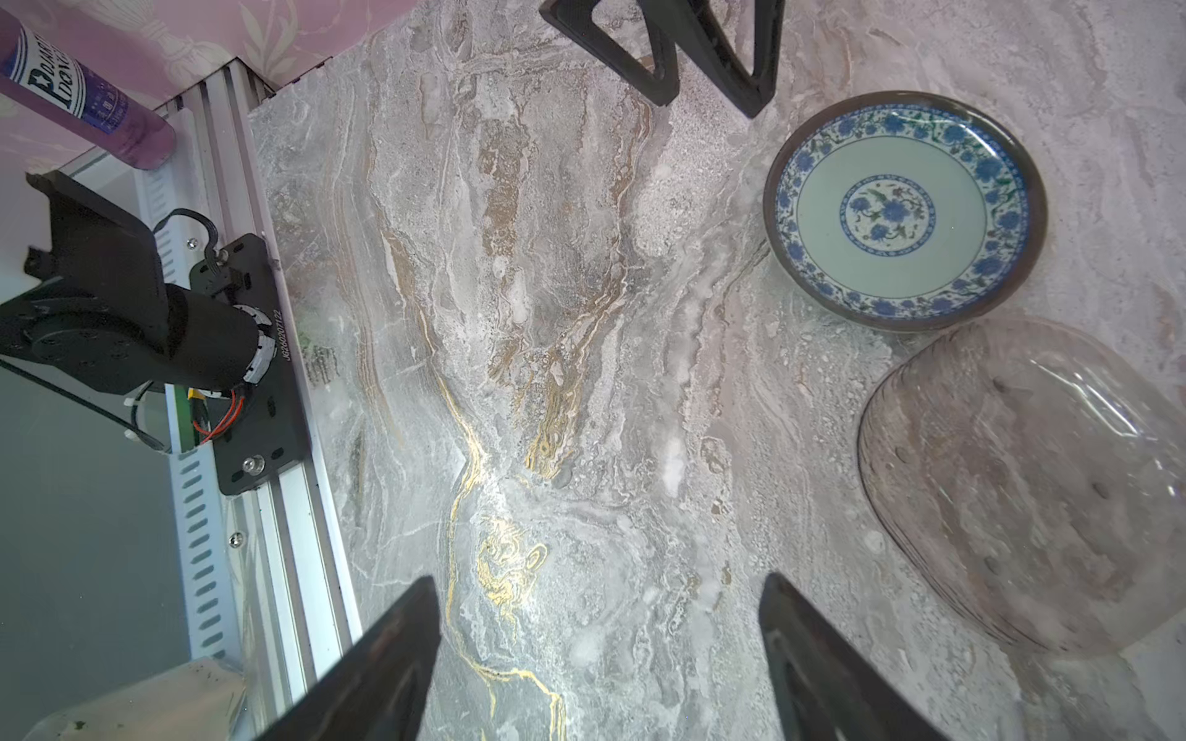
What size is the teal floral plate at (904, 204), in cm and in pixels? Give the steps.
Real span ≈ 14.8 cm
Edge pixels: (851, 319), (959, 103)
Apparent span = √((959 − 851)² + (319 − 103)²) = 241 px
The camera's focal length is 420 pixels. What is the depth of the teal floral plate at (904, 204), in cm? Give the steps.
Distance = focal length × real span ÷ apparent span = 420 × 14.8 ÷ 241 = 25.8 cm
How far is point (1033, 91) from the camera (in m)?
0.269
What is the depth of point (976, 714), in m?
0.205
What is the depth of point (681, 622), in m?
0.239
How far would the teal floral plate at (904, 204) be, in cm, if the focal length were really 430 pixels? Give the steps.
Distance = focal length × real span ÷ apparent span = 430 × 14.8 ÷ 241 = 26.4 cm
